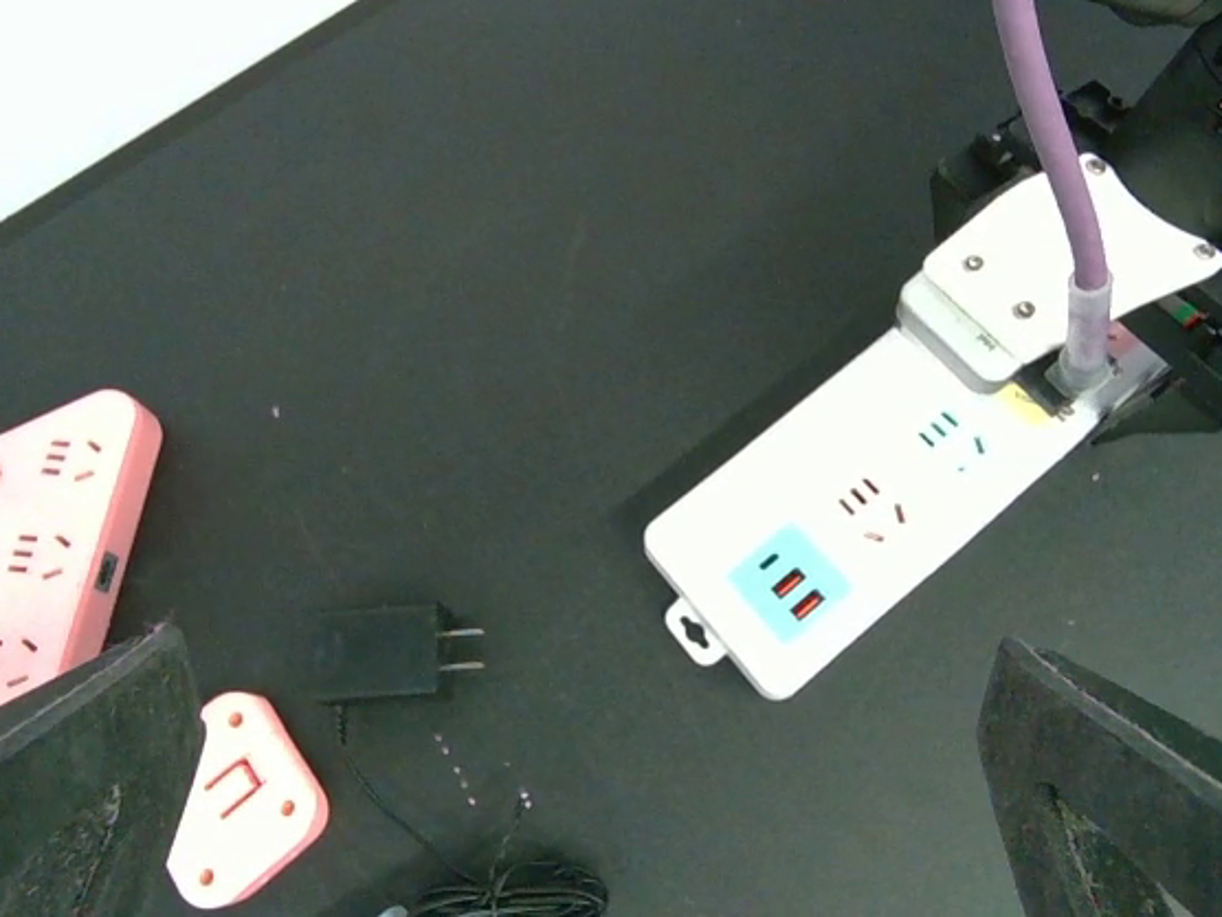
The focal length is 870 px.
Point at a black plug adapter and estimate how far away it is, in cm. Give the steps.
Pixel: (394, 652)
Endpoints: (385, 607), (391, 695)
Span in pixels = √((391 − 385)² + (695 − 607)²) = 88 px
Physical span ≈ 3.3 cm
Depth = focal length × physical span / span in pixels = 870 × 3.3 / 88 = 32.6 cm
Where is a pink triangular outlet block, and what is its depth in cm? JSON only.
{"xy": [7, 537], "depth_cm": 35.1}
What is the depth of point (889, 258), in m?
0.397
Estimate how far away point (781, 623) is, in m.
0.310
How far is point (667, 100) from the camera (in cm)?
45.0
